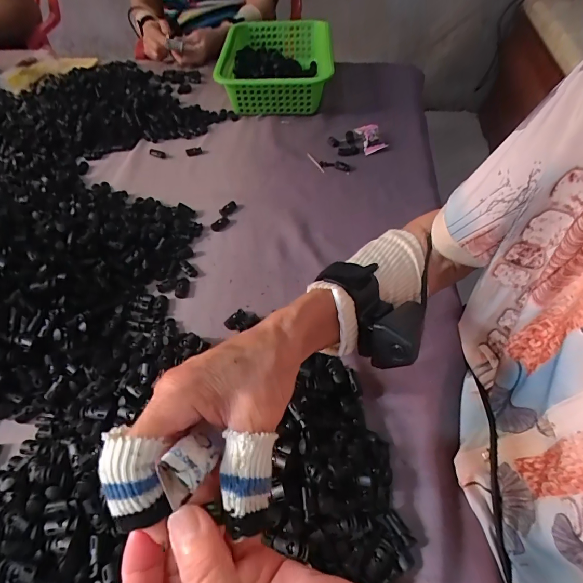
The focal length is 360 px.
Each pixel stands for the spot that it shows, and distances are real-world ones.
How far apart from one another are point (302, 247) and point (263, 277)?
76mm

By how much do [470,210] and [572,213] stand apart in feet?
0.218

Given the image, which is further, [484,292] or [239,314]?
[239,314]

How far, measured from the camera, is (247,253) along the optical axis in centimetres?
49.5

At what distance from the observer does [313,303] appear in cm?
24.3

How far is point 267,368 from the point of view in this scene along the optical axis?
193mm

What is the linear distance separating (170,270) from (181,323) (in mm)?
83

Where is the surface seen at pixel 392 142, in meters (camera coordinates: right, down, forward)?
(0.182, -0.269, 0.651)

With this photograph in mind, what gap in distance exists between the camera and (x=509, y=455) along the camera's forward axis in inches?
11.45

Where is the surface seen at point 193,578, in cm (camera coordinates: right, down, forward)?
(-3.9, 11.4, 14.4)

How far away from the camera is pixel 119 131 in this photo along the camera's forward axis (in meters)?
0.664

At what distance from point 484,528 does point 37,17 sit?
63.60 inches

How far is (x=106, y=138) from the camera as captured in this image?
656 mm

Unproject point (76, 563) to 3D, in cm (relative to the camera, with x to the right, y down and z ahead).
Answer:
(-15.9, 20.1, 26.7)

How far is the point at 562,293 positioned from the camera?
0.240 meters

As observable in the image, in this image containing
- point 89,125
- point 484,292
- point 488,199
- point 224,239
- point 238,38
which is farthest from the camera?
point 238,38

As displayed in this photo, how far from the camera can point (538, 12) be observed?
109.4 cm

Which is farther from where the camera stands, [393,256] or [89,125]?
[89,125]

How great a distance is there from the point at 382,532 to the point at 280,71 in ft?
2.679

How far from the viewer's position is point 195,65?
871 millimetres

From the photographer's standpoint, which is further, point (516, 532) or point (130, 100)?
point (130, 100)

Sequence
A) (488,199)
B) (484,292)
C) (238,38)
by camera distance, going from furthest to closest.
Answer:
(238,38) > (484,292) > (488,199)
